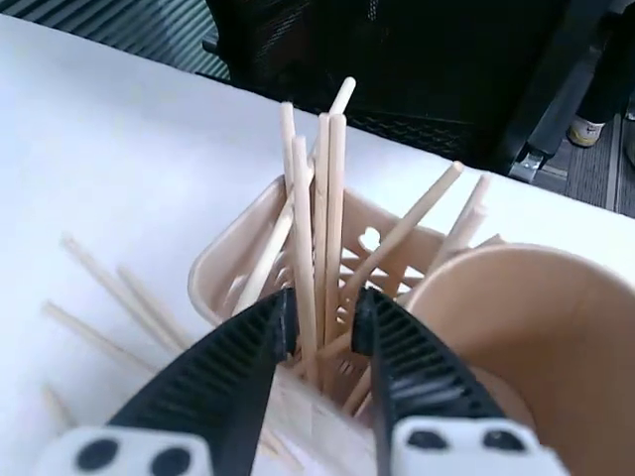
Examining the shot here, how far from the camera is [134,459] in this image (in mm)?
72

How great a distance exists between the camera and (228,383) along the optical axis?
3.72 inches

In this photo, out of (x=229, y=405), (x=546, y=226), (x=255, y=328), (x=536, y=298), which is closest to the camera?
(x=229, y=405)

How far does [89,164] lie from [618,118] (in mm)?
1610

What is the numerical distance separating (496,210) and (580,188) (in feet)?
3.63

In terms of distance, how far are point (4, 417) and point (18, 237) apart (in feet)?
0.45

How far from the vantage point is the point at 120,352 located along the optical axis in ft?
0.98

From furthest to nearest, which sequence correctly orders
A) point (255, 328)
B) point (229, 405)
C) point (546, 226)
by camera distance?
point (546, 226) → point (255, 328) → point (229, 405)

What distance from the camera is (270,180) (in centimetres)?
38.2

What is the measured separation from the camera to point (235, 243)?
0.576ft

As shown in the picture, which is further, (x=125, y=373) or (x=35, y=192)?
(x=35, y=192)

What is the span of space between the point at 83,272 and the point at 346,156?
9.07 inches

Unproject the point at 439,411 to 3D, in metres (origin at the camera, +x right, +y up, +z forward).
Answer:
(0.021, -0.033, 0.086)

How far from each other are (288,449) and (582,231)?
0.28 meters

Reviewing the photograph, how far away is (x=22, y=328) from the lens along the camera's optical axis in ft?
1.00

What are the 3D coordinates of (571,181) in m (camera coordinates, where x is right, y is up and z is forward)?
(0.713, 0.164, 1.307)

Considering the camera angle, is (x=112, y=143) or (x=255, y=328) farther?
(x=112, y=143)

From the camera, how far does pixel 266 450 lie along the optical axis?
10.55 inches

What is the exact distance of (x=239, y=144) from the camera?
0.40m

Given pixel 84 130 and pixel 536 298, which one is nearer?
pixel 536 298

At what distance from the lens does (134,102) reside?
0.43m

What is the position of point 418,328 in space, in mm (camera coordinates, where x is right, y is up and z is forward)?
(23, -23, 114)

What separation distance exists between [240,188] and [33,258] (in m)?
0.16
